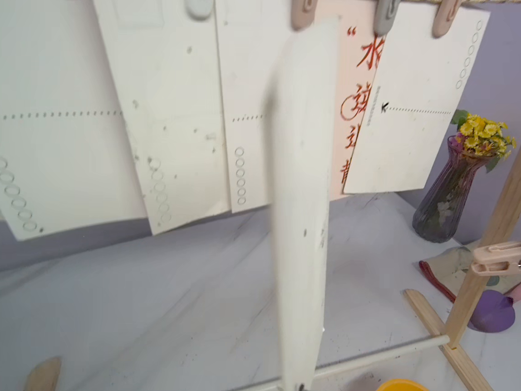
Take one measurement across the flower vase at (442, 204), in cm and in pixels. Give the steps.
Actual size ~ 20.4 cm
Opposite edges: (425, 239), (468, 152)
Size in the image = sqrt((468 - 425)**2 + (239 - 152)**2) = 97 px
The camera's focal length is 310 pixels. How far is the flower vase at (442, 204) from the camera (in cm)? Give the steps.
Depth = focal length * actual size / size in the image = 310 * 20.4 / 97 = 65.2 cm
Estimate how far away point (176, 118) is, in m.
0.181
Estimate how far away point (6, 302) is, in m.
0.475
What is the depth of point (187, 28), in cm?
15.9
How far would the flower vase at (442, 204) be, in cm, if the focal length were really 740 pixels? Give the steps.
Depth = focal length * actual size / size in the image = 740 * 20.4 / 97 = 155.6 cm
